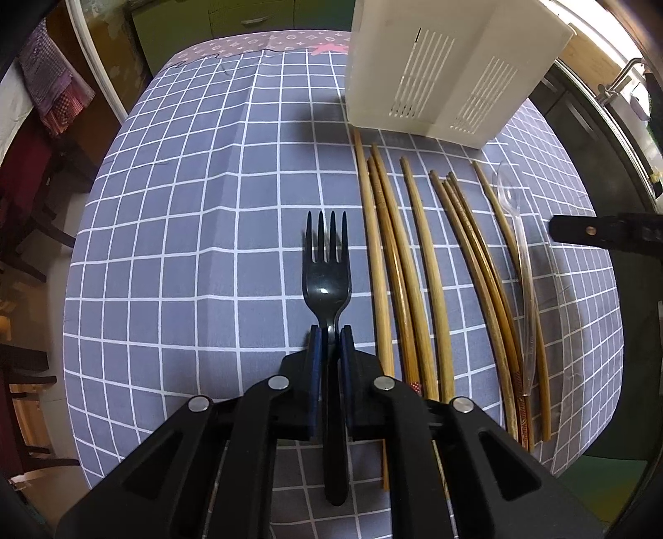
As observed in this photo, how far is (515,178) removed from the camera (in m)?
0.18

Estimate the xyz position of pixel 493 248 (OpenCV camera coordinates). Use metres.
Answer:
(0.118, -0.016, 0.156)

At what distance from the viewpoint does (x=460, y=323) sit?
0.14 meters

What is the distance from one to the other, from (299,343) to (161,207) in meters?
0.13

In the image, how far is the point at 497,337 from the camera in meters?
0.13

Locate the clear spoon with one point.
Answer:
(519, 231)

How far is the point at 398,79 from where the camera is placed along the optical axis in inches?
5.02

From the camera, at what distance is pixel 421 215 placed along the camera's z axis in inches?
5.97

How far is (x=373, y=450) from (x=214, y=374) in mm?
95

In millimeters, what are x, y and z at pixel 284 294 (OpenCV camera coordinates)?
(-24, 12, 134)

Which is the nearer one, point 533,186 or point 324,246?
point 324,246

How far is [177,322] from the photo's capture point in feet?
0.40

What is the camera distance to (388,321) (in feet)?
0.43

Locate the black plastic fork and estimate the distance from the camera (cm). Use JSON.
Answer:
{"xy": [329, 265], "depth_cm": 13.9}

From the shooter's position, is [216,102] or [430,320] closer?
[430,320]

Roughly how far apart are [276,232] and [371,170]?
0.252ft

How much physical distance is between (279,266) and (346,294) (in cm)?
4.0

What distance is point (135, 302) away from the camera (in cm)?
12.3
